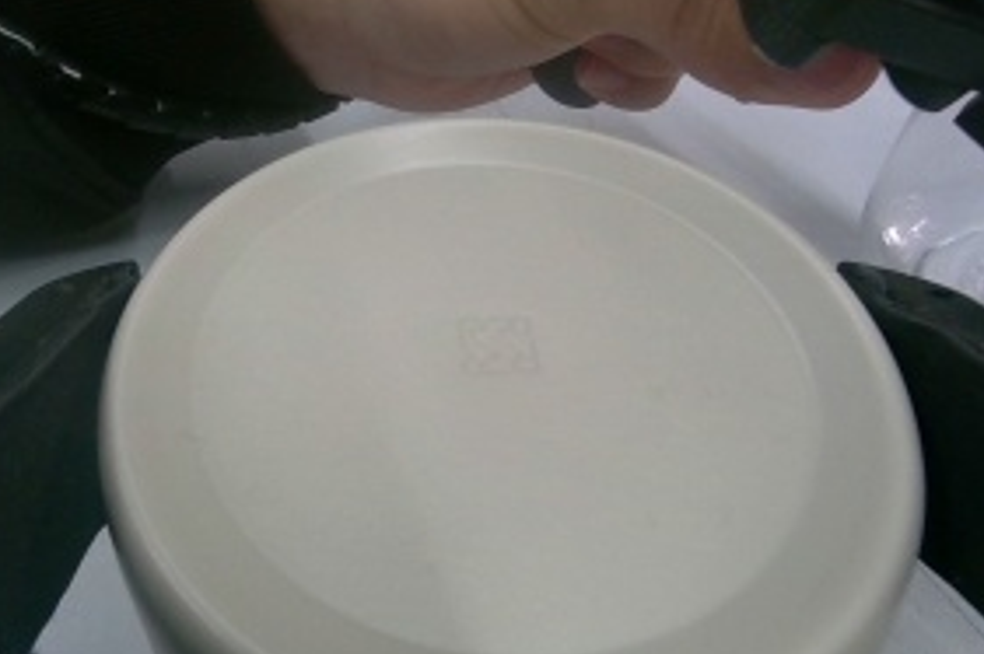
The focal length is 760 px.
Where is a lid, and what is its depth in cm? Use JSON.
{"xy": [513, 442], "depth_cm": 6.8}
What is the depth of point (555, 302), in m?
0.078
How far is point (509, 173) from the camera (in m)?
0.091
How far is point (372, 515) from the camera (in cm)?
6.3
